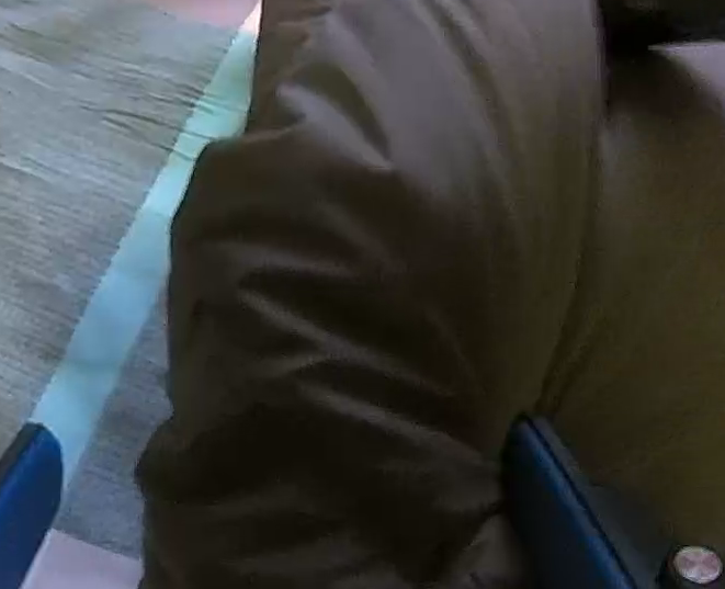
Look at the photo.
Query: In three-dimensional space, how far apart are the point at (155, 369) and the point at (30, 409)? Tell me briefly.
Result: Roughly 3.6 centimeters in a straight line.
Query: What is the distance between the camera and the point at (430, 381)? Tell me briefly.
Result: About 10.7 centimeters from the camera.
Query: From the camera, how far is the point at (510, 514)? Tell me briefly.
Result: Its depth is about 11.5 centimeters.
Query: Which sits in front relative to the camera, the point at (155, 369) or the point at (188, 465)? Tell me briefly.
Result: Pretty sure it's the point at (188, 465).
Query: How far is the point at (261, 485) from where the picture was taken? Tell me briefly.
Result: About 9.8 centimeters.
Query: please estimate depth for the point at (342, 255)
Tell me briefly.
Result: Roughly 10.1 centimeters from the viewpoint.
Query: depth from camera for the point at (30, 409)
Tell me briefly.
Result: Roughly 16.0 centimeters from the viewpoint.
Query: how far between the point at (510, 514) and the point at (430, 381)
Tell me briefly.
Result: Best guess: 3.1 centimeters.
